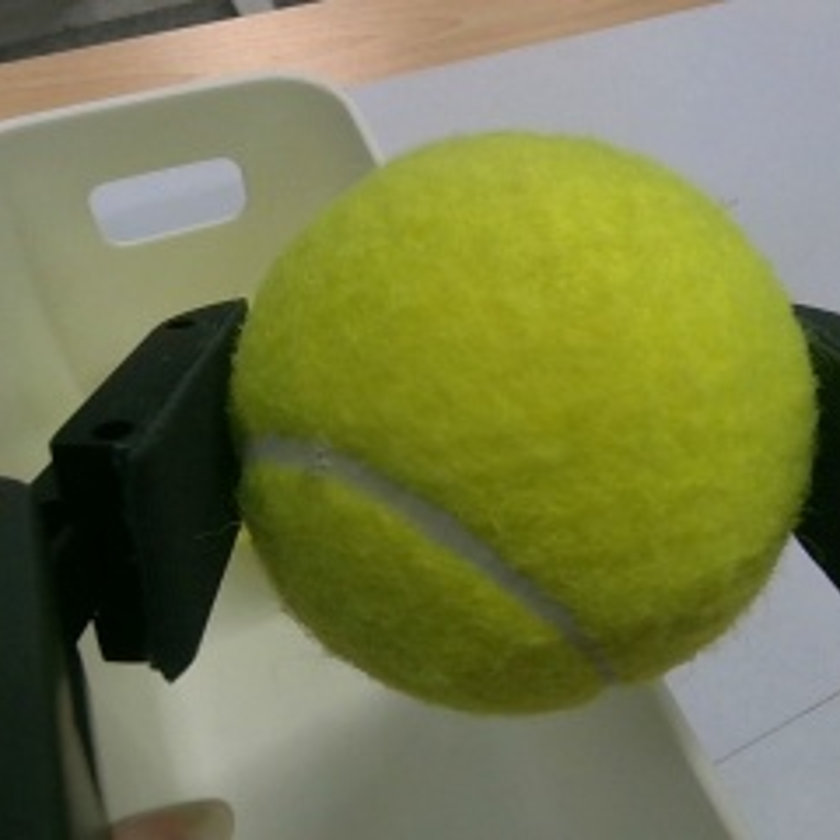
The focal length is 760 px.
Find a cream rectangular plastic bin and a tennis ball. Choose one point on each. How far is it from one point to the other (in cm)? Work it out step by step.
Cream rectangular plastic bin: at (330, 761), depth: about 19.6 cm
Tennis ball: at (523, 379), depth: about 7.2 cm
Offset in the image plane: about 10.0 cm
Depth offset = 19.6 - 7.2 = 12.4 cm
Distance = sqrt(offset in the image plane^2 + depth offset^2) = sqrt(10.0^2 + 12.4^2) = 15.9 cm
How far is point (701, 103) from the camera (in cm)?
35.3
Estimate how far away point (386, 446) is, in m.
0.08
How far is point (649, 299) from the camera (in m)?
0.07
